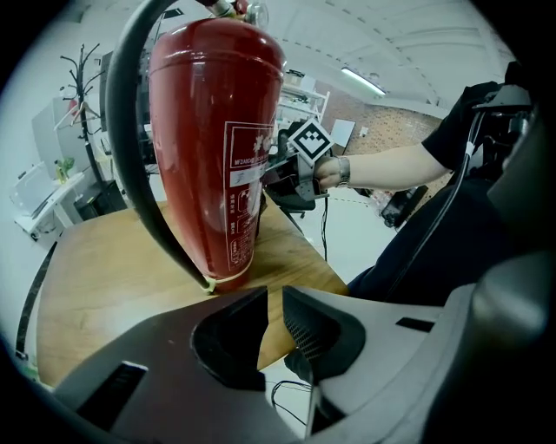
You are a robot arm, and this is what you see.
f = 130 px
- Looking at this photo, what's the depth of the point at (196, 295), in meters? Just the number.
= 0.246
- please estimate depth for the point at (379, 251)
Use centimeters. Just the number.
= 161.1
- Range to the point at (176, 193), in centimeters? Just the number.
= 11.1
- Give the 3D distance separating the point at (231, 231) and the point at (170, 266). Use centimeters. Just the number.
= 27.0
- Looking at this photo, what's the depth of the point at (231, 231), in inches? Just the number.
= 5.9
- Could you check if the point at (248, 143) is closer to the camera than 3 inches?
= No.
